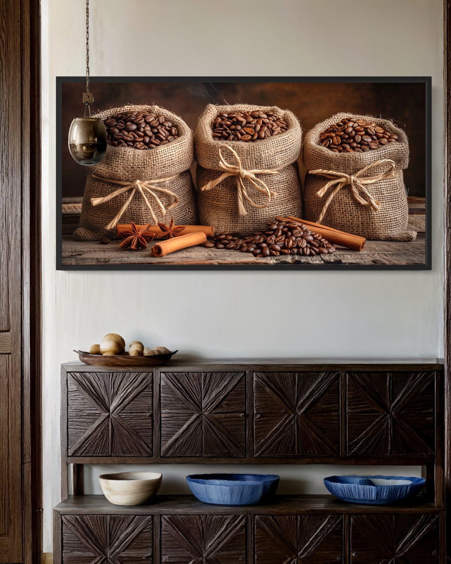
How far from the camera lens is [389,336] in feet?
9.66

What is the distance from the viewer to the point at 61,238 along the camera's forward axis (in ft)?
9.64

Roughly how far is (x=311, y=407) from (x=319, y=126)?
1.37 meters

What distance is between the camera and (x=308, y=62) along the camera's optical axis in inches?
116

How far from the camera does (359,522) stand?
2.54 metres

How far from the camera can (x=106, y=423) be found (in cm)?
266

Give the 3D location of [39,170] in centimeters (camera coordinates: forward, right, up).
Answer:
(300, -95, 57)

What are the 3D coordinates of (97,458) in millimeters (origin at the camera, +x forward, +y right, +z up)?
(2656, -578, -794)

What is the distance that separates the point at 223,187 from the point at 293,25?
2.91ft

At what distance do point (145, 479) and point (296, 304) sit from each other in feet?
3.65

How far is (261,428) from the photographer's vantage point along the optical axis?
8.64 ft

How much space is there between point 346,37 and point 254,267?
1.25 m

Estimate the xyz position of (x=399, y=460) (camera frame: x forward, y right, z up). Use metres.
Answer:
(2.63, 0.78, -0.79)

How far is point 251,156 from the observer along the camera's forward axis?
2.92 metres

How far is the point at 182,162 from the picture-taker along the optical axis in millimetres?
2930

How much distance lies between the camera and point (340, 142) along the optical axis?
293 centimetres

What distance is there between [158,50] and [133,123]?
0.39 metres

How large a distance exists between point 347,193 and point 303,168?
0.83 ft
